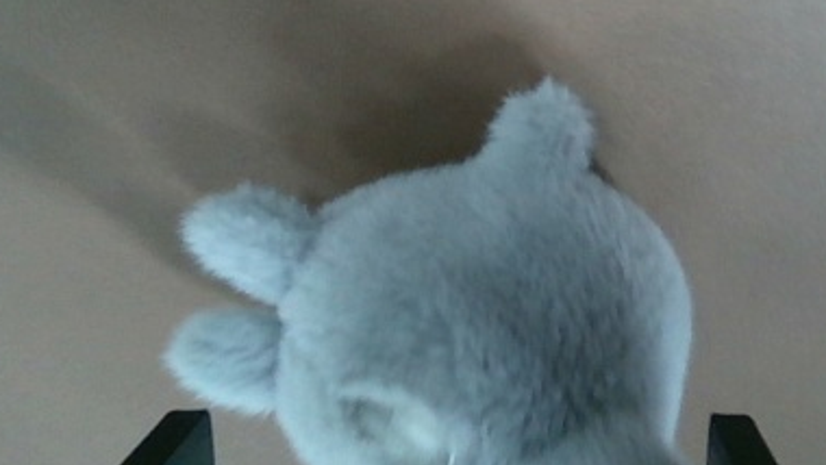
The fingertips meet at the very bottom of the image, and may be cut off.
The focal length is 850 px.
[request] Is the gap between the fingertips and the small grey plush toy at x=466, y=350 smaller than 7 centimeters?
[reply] yep
